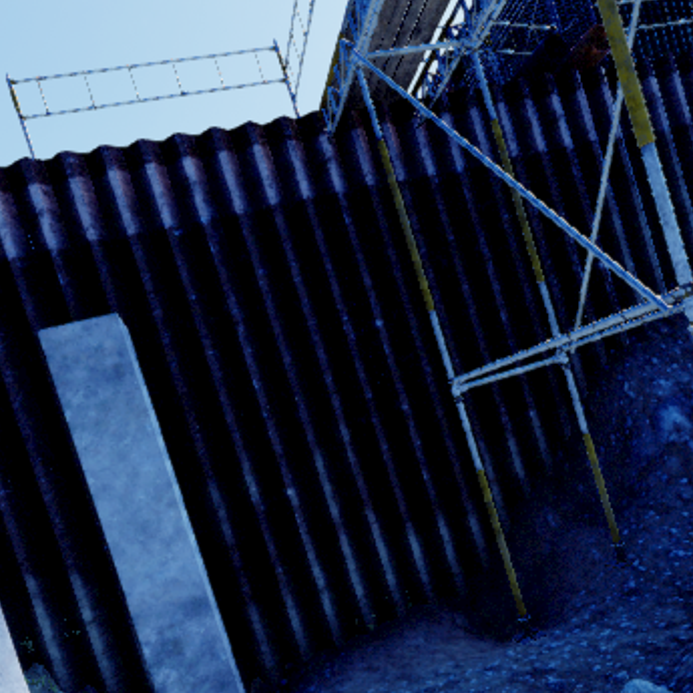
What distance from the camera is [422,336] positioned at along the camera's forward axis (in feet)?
32.7

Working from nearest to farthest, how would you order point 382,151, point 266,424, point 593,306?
point 382,151 < point 266,424 < point 593,306

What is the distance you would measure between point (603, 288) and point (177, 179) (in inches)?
269

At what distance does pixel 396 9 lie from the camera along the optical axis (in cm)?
846

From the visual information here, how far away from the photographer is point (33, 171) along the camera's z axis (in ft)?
30.6

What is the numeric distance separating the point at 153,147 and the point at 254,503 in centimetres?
514

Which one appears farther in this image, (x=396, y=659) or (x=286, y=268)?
(x=286, y=268)

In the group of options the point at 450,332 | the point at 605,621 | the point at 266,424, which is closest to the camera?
the point at 605,621

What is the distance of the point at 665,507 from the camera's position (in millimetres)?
7940

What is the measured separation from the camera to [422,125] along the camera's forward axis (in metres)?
10.6

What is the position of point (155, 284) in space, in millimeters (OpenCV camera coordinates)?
(-2583, -787, 9364)

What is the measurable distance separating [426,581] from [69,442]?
210 inches

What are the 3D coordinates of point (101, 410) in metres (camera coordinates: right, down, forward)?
(-1.96, 0.55, 5.38)

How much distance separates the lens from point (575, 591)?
775 centimetres

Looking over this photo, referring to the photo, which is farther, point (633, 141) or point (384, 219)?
point (633, 141)

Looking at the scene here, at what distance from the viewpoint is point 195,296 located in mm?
9395

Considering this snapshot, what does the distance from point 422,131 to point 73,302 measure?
5731mm

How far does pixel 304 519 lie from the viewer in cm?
905

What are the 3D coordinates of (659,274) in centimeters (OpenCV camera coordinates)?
(540, -121, 1090)

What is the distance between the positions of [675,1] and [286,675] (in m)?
19.7

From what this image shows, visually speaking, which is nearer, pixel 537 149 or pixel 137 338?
pixel 137 338

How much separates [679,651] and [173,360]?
23.3 feet

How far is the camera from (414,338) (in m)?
9.87
